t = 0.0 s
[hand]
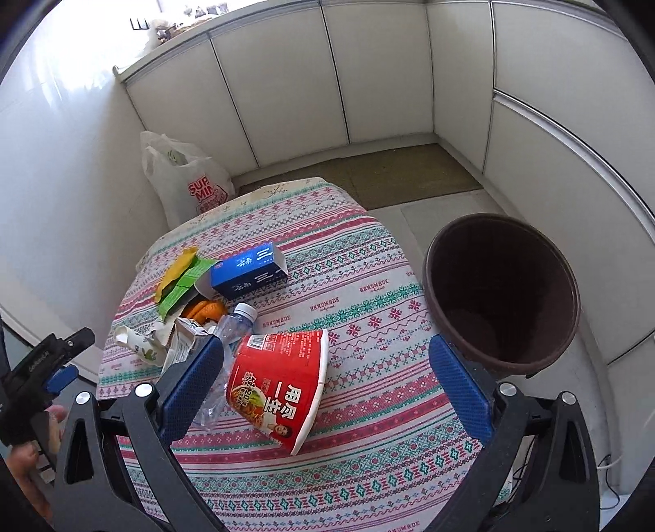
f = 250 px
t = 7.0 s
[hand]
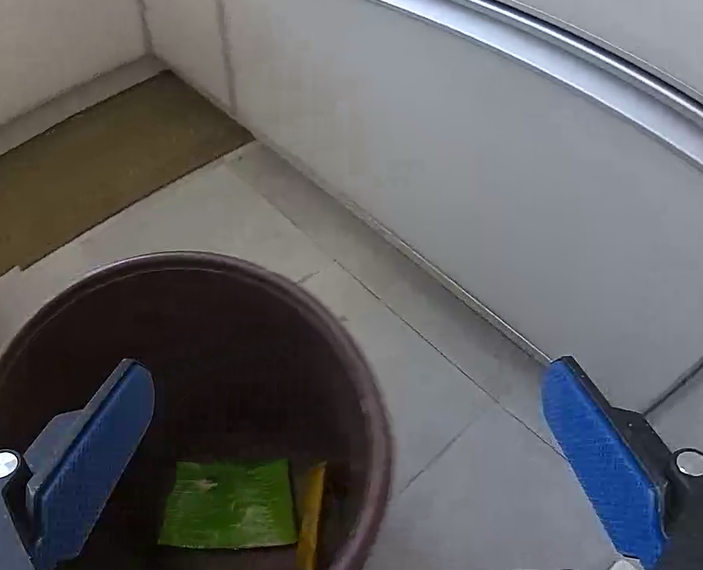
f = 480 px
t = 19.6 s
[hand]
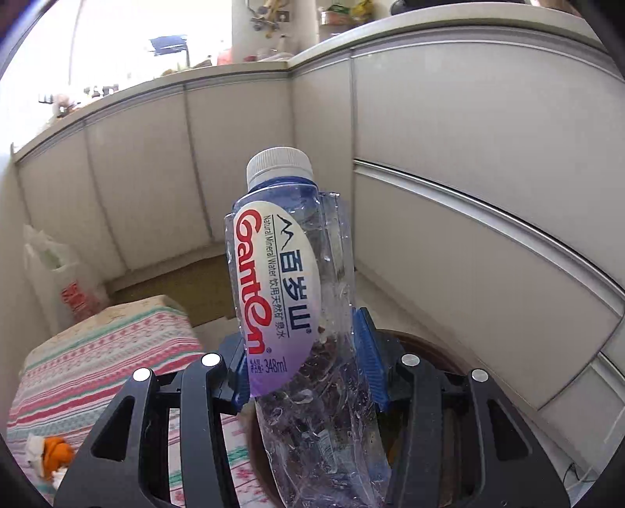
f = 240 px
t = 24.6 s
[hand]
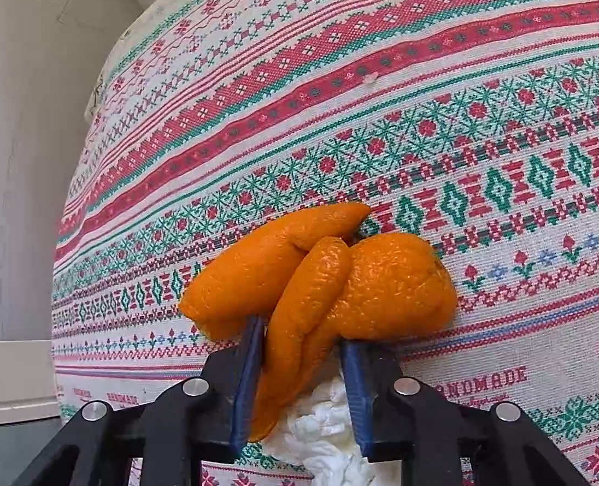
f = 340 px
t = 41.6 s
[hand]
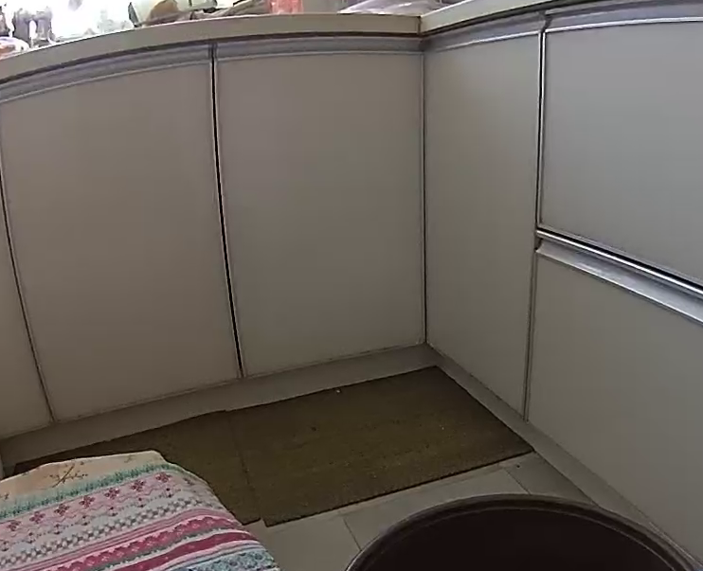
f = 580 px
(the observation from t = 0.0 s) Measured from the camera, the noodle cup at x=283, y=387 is 21.8 centimeters away.
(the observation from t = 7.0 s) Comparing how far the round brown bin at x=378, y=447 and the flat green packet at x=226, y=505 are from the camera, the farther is the flat green packet.
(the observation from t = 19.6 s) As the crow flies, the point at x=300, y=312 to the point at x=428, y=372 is 5.0 centimeters.
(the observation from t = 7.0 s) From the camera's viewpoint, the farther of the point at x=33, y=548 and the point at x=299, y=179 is the point at x=299, y=179.
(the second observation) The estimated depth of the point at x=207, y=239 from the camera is 70.7 centimeters.
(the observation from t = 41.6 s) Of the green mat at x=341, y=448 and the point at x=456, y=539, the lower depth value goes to the point at x=456, y=539.
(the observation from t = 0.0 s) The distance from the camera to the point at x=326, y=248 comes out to 41.3 centimeters.
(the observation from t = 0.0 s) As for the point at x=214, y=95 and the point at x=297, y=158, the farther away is the point at x=297, y=158.
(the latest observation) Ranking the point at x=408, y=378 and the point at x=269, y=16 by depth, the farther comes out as the point at x=408, y=378.
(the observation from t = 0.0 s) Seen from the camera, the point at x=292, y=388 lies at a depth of 21.9 centimeters.
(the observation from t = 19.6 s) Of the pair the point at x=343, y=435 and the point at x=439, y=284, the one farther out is the point at x=439, y=284.
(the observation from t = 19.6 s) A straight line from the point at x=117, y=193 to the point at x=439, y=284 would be 105.1 centimeters long.
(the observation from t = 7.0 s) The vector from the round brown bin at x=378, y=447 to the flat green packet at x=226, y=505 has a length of 31.4 centimeters.
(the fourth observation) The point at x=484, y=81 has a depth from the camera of 10.8 centimeters.
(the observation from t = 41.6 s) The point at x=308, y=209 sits 110.8 centimeters from the camera.
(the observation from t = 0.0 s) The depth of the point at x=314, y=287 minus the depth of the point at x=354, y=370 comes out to 7.7 centimeters.
